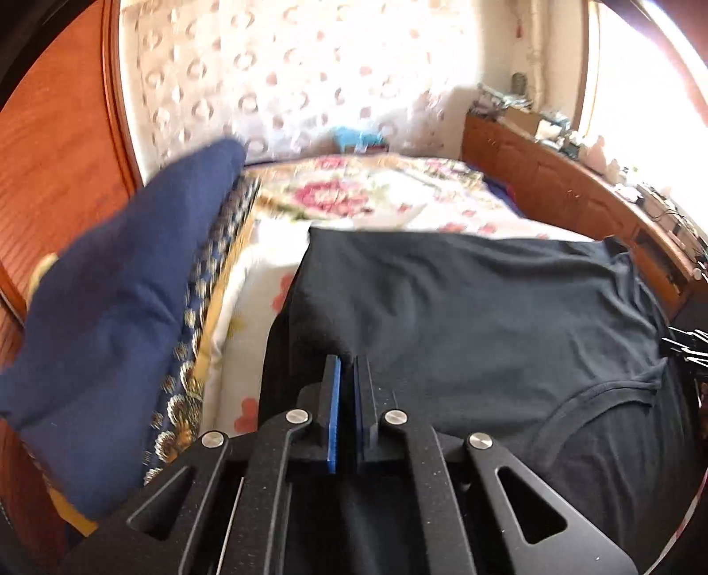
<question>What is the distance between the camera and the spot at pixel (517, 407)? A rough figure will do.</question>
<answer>0.13 metres.</answer>
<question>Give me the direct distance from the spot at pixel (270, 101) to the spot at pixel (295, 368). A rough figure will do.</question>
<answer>1.76 metres.</answer>
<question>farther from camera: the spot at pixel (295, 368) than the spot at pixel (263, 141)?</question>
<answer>No.</answer>
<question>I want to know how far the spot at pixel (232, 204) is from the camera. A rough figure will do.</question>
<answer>0.19 metres.</answer>
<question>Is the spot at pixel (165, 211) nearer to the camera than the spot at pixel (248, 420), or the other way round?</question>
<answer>The spot at pixel (165, 211).</answer>
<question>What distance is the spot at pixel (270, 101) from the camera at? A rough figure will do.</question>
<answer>1.31 metres.</answer>
